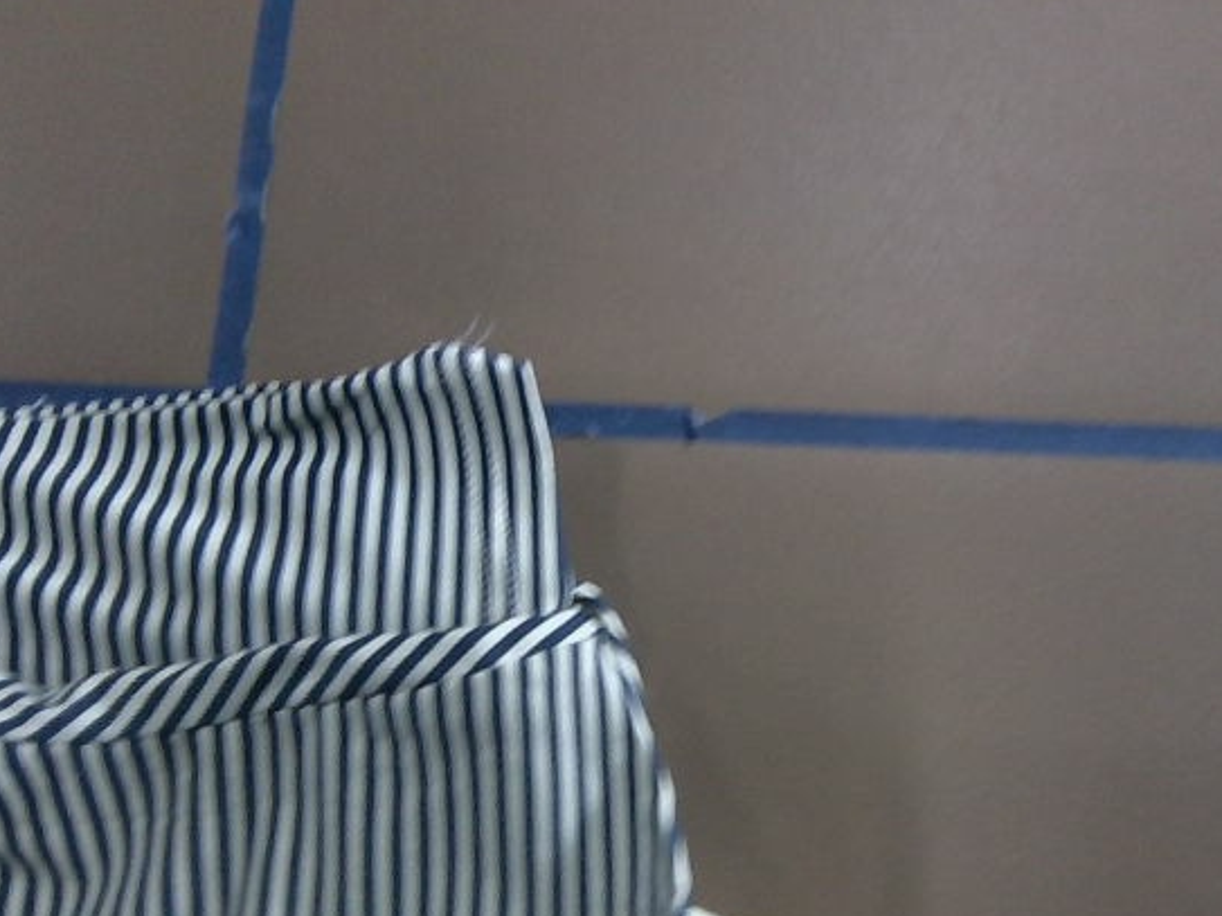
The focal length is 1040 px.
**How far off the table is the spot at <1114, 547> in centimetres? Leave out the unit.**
0.0

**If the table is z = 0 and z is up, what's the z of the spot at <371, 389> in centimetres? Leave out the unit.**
1.7

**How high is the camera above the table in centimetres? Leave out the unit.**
27.1

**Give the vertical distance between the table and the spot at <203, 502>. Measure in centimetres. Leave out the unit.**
1.5

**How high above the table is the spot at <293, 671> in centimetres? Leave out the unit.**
2.9

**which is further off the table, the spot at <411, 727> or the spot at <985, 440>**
spot at <411, 727>

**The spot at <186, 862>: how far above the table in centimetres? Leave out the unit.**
1.9

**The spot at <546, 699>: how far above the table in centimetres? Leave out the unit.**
3.0

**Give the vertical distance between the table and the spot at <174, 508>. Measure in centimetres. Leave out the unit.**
1.6

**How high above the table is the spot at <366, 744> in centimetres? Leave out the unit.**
2.4

